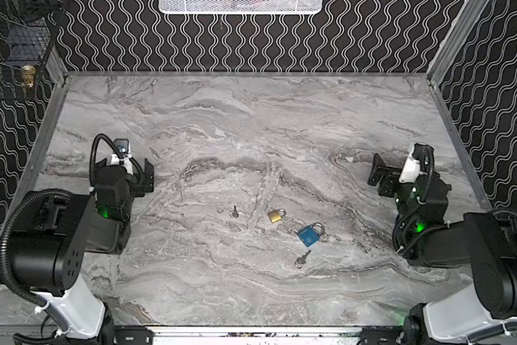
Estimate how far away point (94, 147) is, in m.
0.72
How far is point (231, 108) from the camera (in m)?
1.14
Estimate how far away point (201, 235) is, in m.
0.91
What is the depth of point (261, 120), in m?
1.11
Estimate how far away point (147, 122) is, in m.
1.11
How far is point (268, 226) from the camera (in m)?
0.92
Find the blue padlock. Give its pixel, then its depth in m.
(311, 235), 0.899 m
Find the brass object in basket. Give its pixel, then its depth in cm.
(27, 70), 82.6 cm
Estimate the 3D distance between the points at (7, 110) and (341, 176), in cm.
85.1
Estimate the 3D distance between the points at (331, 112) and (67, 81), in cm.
81.8
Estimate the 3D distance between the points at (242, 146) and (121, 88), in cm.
41.9
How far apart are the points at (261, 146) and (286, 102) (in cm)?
17.9
